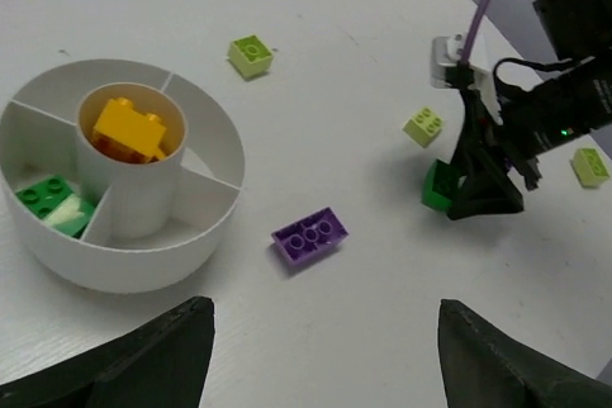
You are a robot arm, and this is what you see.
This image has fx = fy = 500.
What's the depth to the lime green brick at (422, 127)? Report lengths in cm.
55.0
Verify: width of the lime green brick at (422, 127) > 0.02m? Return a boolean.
true
